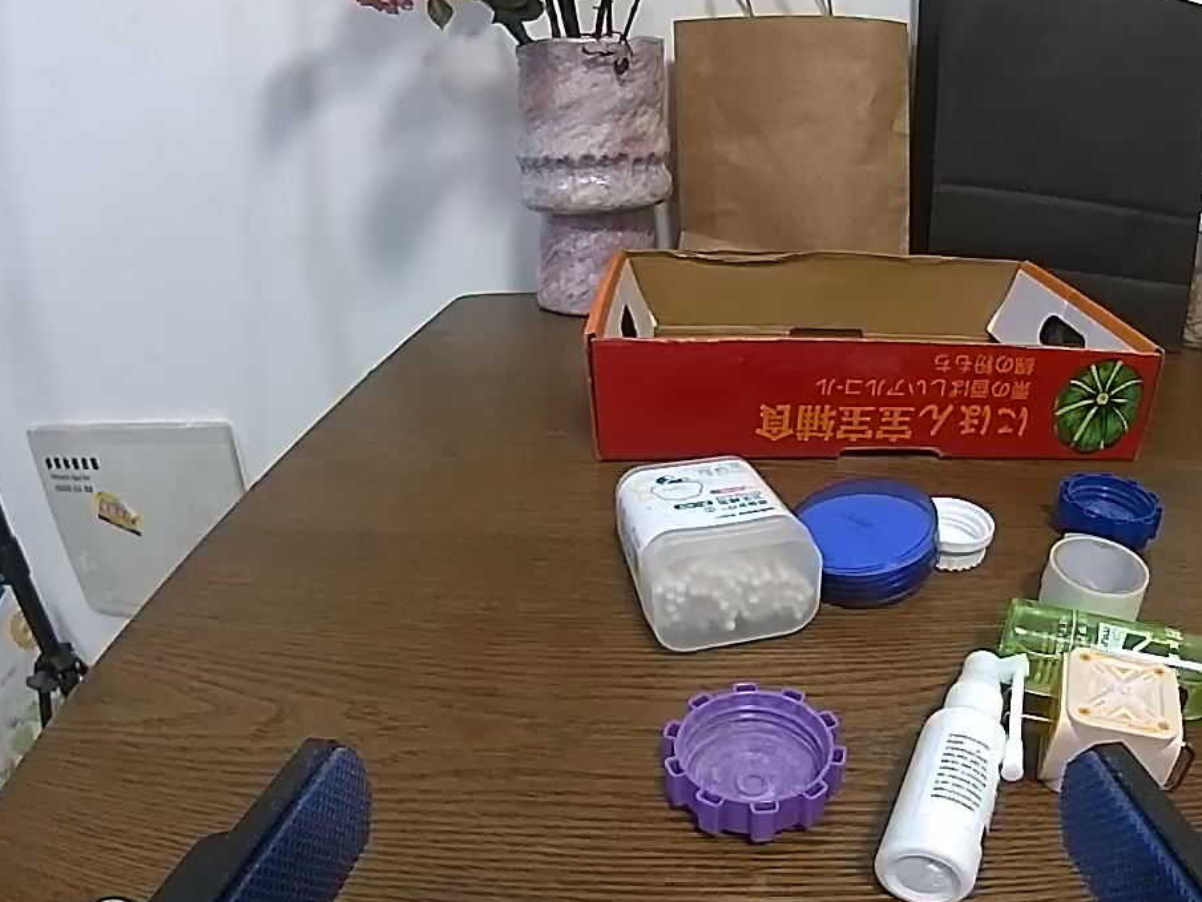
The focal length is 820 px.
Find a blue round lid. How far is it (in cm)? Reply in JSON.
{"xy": [868, 530], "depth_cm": 33.1}
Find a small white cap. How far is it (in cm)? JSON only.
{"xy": [965, 530], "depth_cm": 35.3}
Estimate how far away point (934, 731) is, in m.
0.233
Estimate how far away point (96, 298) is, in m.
0.787
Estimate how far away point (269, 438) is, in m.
0.874
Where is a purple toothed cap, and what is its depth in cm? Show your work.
Location: (751, 757)
Endpoints: (663, 746), (841, 778)
Apparent size = sqrt((841 - 663)^2 + (778 - 746)^2) = 181 px
Physical size: about 5.3 cm
Distance = focal length * physical size / apparent size = 820 * 5.3 / 181 = 24.0 cm
